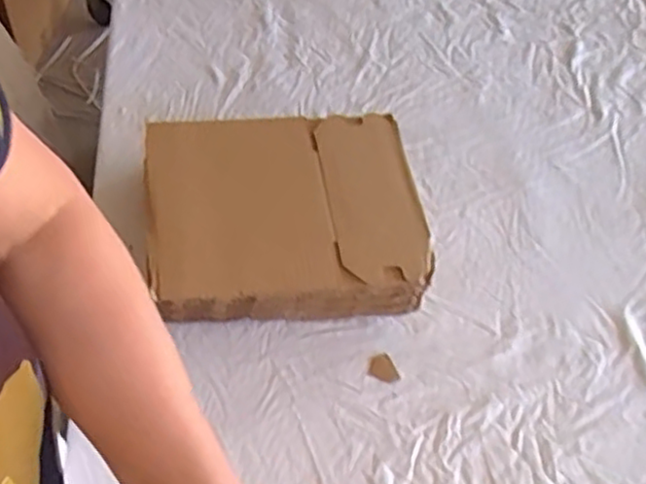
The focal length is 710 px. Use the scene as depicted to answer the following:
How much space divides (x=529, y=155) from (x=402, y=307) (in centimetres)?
33.0

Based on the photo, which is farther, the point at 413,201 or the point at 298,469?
the point at 413,201

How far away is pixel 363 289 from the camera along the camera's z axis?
71.5cm

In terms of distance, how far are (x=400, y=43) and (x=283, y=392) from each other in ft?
1.966

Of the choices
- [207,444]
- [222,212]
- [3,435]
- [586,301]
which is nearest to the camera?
[3,435]

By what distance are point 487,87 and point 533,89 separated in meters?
0.068

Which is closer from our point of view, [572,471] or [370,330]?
[572,471]

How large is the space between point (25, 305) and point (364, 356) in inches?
17.23

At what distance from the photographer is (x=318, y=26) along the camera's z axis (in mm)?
1093

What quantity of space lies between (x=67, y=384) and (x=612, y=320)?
0.629 meters

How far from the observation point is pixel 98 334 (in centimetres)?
37.3

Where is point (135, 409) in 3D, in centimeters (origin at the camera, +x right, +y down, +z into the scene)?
(-10.2, 9.1, 37.5)

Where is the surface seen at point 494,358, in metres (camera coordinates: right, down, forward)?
(0.183, 0.125, 0.764)

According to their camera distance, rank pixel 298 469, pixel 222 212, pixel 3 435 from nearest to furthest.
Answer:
pixel 3 435 → pixel 298 469 → pixel 222 212

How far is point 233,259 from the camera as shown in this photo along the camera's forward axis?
0.695 m

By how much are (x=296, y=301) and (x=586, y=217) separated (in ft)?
1.340

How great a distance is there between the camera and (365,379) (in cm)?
72.8

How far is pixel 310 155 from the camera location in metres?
0.800

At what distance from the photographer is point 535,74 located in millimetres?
1076

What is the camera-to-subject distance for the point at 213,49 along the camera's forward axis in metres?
1.039

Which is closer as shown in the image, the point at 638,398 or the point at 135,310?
the point at 135,310

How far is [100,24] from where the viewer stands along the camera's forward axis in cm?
226.1

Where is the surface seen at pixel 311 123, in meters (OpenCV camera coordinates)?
(-0.014, -0.138, 0.840)
